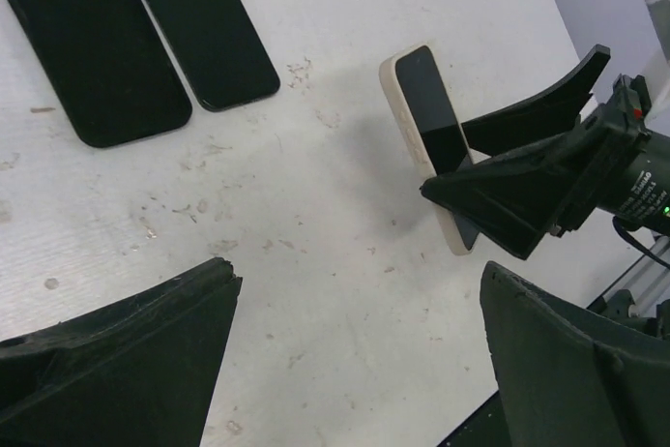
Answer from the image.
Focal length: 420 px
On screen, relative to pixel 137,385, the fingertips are higher.
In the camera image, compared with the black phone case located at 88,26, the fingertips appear lower.
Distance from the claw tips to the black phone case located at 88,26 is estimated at 27.4 cm.
